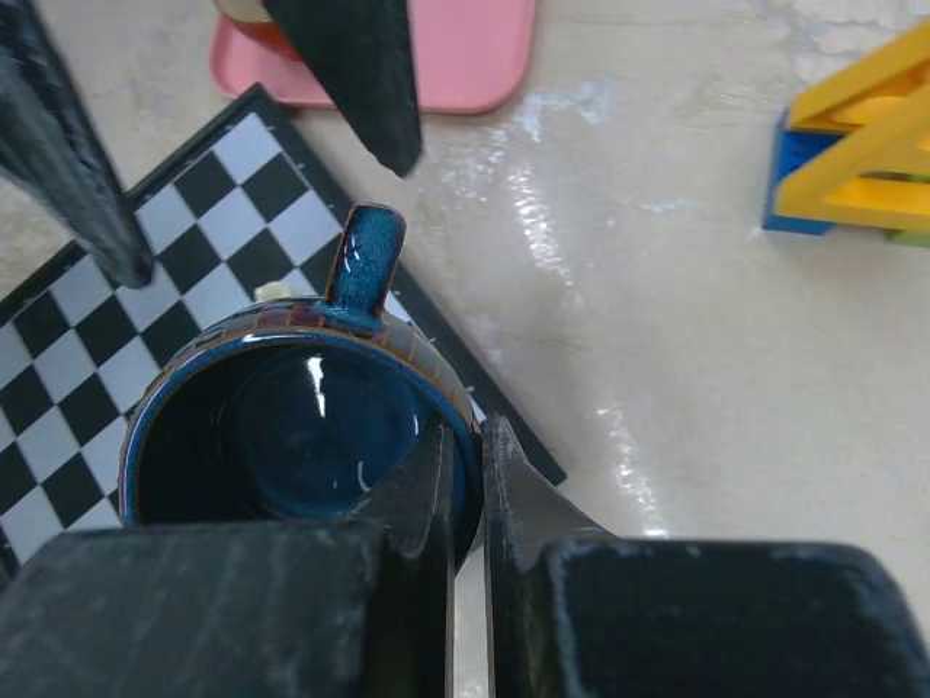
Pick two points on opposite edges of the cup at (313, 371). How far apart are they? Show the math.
Real span: about 6.4 cm
Edges: (175, 357), (464, 388)
Apparent span = sqrt((464 - 175)^2 + (388 - 357)^2) = 291 px
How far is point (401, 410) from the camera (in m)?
0.15
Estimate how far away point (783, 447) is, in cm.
30.1
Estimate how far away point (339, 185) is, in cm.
34.9
